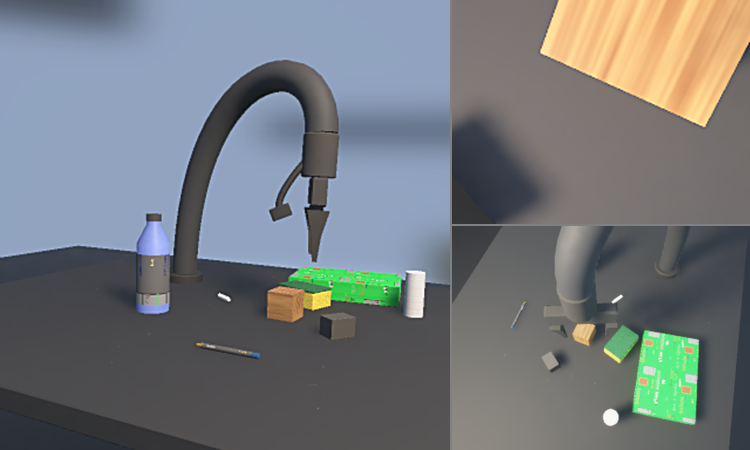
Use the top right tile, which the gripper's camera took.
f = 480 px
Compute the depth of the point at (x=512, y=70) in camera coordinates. 19.0 cm
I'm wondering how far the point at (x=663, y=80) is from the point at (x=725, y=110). 5.9 cm
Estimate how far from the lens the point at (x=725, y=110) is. 18.2 cm
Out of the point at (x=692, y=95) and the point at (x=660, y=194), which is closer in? the point at (x=692, y=95)
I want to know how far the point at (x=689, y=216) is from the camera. 19.7 cm
